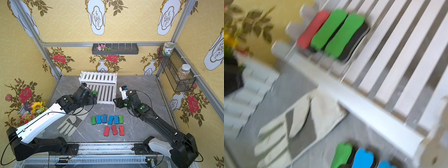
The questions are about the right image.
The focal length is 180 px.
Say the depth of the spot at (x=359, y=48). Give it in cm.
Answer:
approximately 27.5 centimetres
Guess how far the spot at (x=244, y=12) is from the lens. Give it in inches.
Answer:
approximately 27.0 inches
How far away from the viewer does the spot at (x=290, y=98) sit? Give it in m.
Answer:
approximately 0.581 metres
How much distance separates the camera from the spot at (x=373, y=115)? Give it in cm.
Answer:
approximately 20.0 centimetres
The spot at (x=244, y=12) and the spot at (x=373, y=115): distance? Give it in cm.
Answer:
approximately 62.2 centimetres
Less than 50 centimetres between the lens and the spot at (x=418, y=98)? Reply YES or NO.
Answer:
YES
